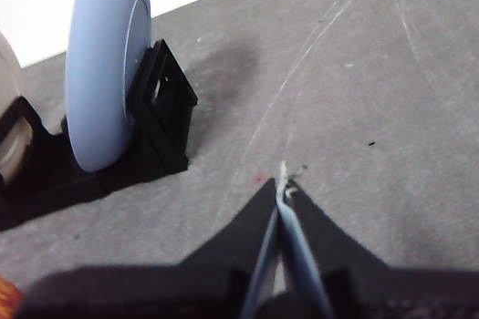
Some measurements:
Prompt: Along the viewing direction, how far away is the blue plate @ (101, 55)?
[a] 27.6 centimeters
[b] 59.6 centimeters
Response: [a]

Prompt: how far to strafe and how far to raise or lower to aim at the blue plate @ (101, 55)
[a] 12.0 centimeters to the left, then 0.6 centimeters up
[b] 12.0 centimeters to the right, then 0.6 centimeters up
Response: [a]

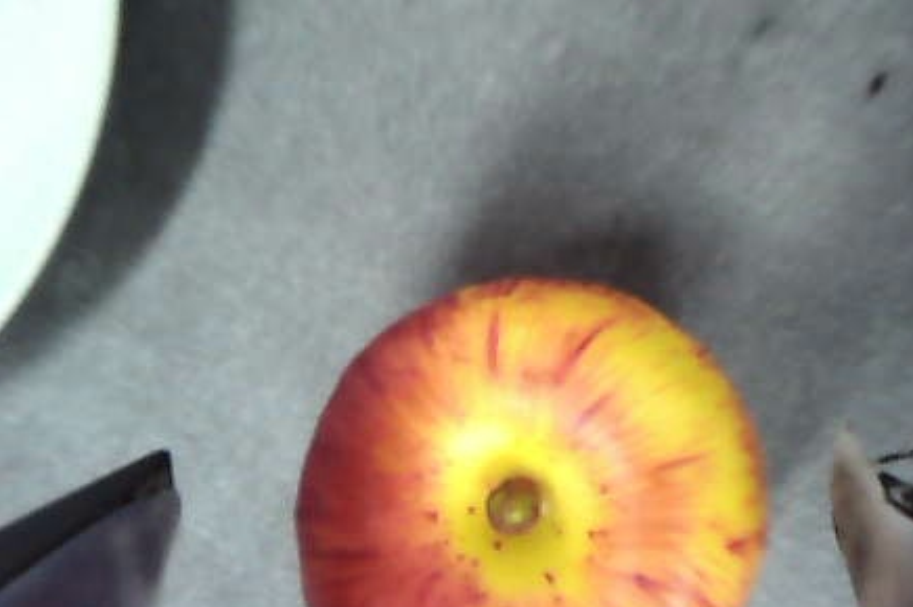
Prompt: Along the viewing direction, how far away is the apple @ (532, 503)?
[a] 43.8 centimeters
[b] 13.1 centimeters
[c] 24.0 centimeters
Response: [b]

